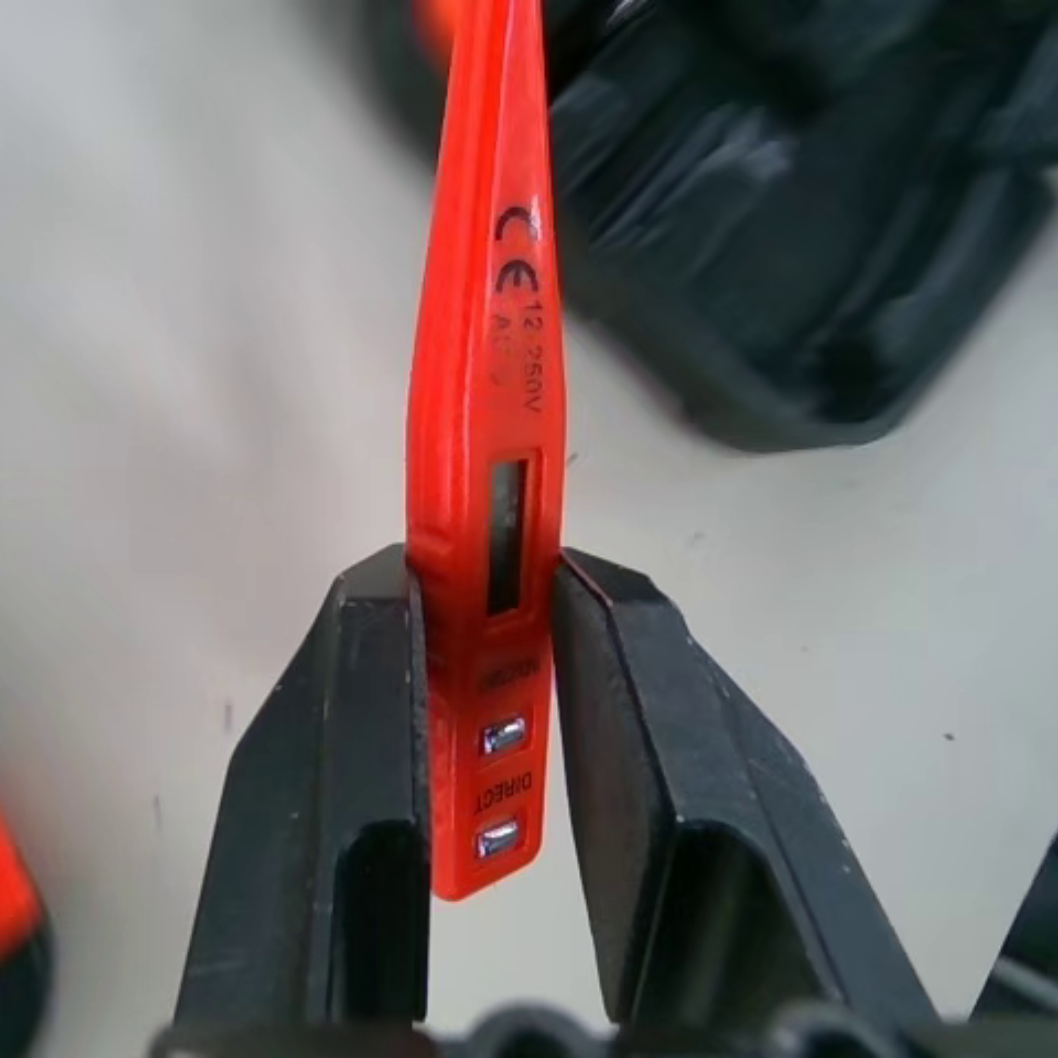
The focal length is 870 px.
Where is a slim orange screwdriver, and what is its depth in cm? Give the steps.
Location: (481, 439)
Endpoints: (406, 450), (565, 450)
Apparent size = 565 - 406 = 159 px
Actual size ≈ 1.7 cm
Depth = focal length * actual size / apparent size = 870 * 1.7 / 159 = 9.3 cm
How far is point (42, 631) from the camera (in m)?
0.141
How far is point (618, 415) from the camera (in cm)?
18.0
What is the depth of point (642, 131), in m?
0.166
